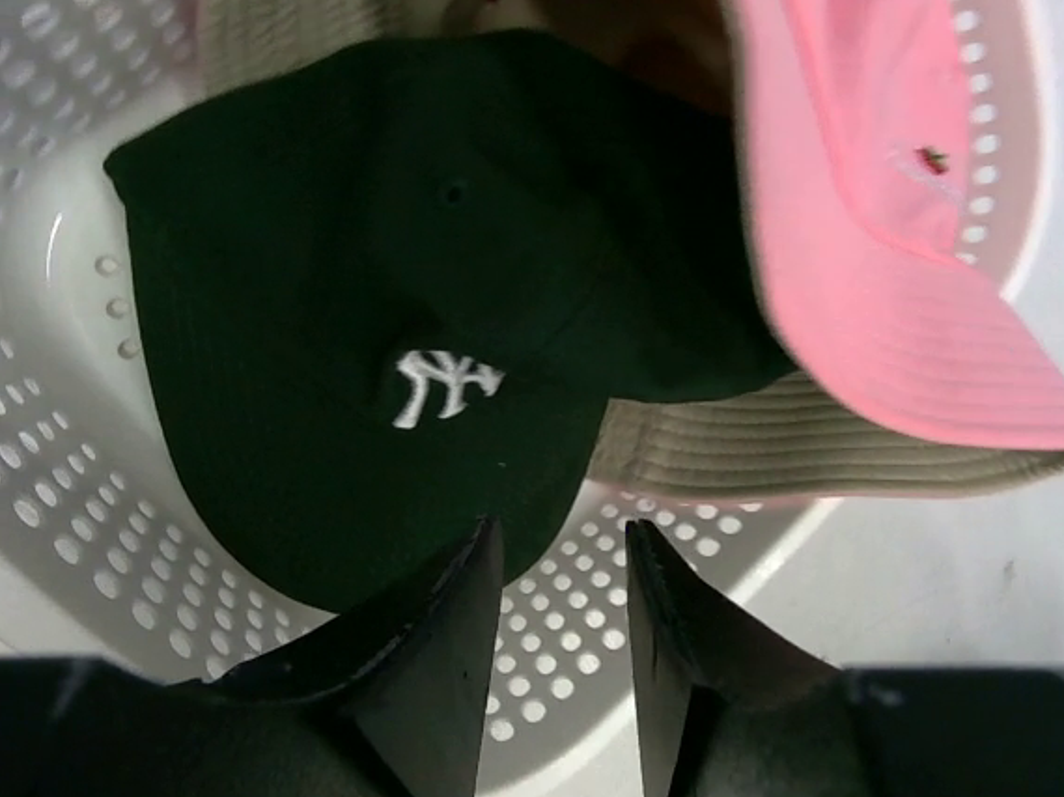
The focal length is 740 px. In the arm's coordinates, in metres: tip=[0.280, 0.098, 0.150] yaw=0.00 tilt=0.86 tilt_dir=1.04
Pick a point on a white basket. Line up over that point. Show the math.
White basket: at (103, 534)
Where the gripper would land: (442, 461)
Offset right in the picture ≈ -0.087 m
Offset up in the picture ≈ -0.012 m
Picture right, in the arm's axes = (cos(yaw), sin(yaw)) = (cos(0.00), sin(0.00)) = (1.000, 0.000)
Picture up, in the arm's axes = (-sin(yaw), cos(yaw)) = (0.000, 1.000)
Move = offset right × picture right + offset up × picture up = -0.087 × (1.000, 0.000) + (-0.012) × (0.000, 1.000) = (-0.087, -0.012) m
New position = tip + move = (0.280, 0.098) + (-0.087, -0.012) = (0.193, 0.086) m
Distance to move = √((-0.087)² + (-0.012)²) = 0.088 m
Lined up before the move (within 0.02 m)? 0.088 ≥ 0.02, so no
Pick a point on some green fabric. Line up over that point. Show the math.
Green fabric: at (486, 198)
Where the gripper would land: (442, 461)
Offset right in the picture ≈ -0.005 m, after correcting for the viewing angle (in raw pixels, the point is right of the landing spot)
Offset up in the picture ≈ 0.068 m
Picture right, in the arm's axes = (cos(yaw), sin(yaw)) = (cos(0.00), sin(0.00)) = (1.000, 0.000)
Picture up, in the arm's axes = (-sin(yaw), cos(yaw)) = (0.000, 1.000)
Move = offset right × picture right + offset up × picture up = -0.005 × (1.000, 0.000) + 0.068 × (0.000, 1.000) = (-0.005, 0.068) m
New position = tip + move = (0.280, 0.098) + (-0.005, 0.068) = (0.275, 0.166) m
Distance to move = √((-0.005)² + 0.068²) = 0.068 m
Lined up before the move (within 0.02 m)? 0.068 ≥ 0.02, so no
